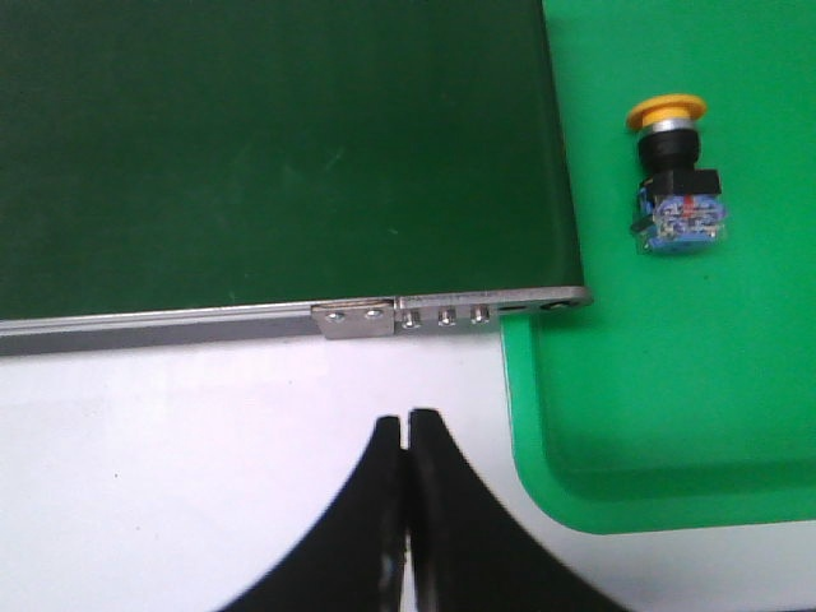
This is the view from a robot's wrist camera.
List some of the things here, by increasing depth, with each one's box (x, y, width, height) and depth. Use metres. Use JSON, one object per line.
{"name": "dark green board", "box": [0, 0, 583, 320], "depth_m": 0.257}
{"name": "green tray", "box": [502, 0, 314, 533], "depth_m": 0.308}

